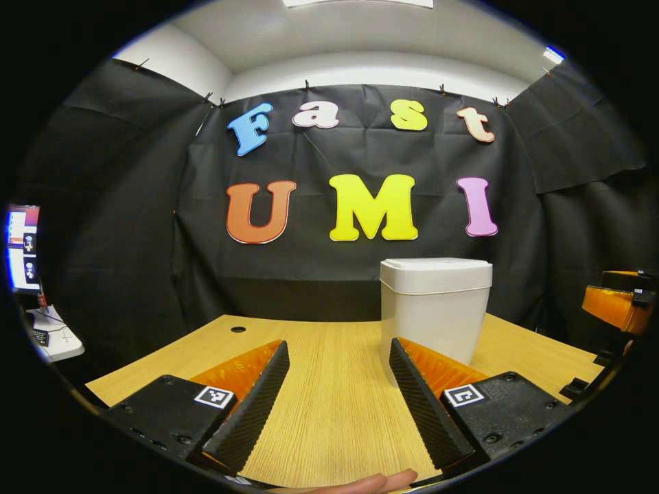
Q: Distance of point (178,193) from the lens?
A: 78.2 cm
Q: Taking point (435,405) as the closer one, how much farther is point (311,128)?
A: 78.3 cm
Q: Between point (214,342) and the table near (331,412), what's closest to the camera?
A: The table near (331,412)
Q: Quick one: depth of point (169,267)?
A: 73.5 cm
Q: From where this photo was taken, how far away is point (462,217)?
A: 76.4 cm
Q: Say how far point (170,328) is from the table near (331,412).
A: 80.3 cm
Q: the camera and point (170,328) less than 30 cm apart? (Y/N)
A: N
